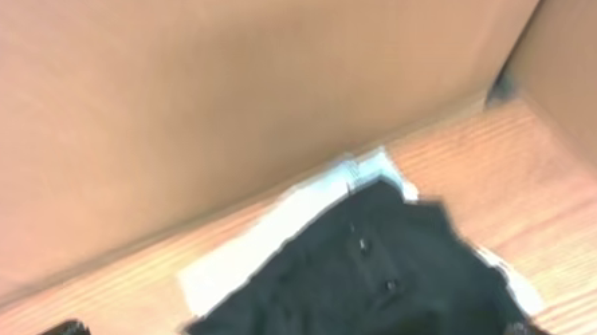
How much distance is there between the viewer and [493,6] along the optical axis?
438 millimetres

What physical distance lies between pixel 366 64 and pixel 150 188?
25.0 centimetres

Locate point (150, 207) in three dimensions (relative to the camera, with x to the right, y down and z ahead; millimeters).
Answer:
(-162, 44, 474)

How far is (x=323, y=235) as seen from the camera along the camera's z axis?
1.270ft

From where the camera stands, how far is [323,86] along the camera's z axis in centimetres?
42.9

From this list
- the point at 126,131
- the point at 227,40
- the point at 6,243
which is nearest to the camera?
the point at 227,40

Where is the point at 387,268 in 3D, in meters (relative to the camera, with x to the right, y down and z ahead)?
(0.075, 0.086, 0.368)

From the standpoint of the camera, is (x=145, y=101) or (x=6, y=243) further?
(x=6, y=243)

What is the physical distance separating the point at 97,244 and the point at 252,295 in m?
0.236

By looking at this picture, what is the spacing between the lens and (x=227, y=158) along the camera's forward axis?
459 millimetres

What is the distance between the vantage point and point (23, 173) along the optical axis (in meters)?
0.349

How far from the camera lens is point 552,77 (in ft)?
1.705

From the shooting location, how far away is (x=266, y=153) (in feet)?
1.591

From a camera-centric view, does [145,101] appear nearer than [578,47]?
Yes

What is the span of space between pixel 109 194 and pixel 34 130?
12.0cm

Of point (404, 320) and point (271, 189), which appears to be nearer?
point (404, 320)

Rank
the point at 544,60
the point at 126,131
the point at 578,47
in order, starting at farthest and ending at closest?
the point at 544,60 > the point at 578,47 > the point at 126,131

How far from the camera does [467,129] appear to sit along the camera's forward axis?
571mm

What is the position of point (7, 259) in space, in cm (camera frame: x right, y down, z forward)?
(-29.9, 9.4, 43.7)

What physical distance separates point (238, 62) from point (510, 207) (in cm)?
36.0

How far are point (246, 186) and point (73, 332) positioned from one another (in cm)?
44.2

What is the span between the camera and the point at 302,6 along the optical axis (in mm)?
331

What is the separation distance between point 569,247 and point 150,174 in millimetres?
453
